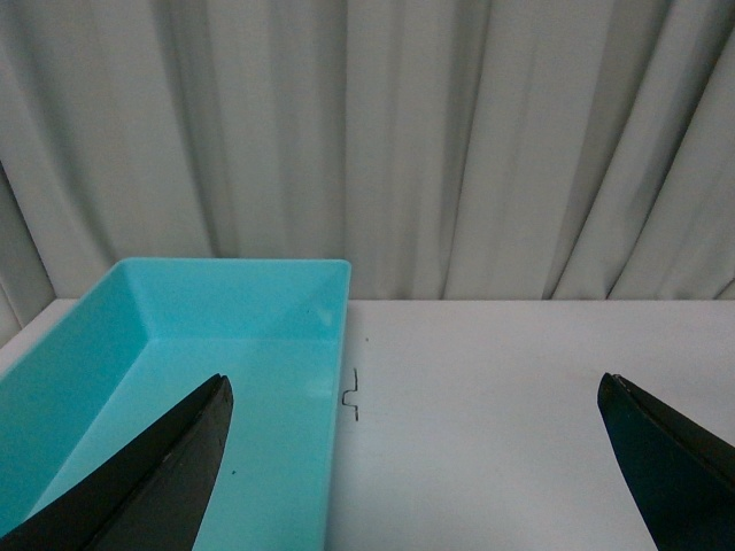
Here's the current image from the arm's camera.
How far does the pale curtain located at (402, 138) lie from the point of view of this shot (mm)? 479
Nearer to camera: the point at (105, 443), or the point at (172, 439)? point at (172, 439)
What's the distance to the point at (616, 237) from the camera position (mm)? 551
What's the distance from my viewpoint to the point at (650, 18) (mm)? 434
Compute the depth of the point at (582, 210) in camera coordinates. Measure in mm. 536
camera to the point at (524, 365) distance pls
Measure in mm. 503
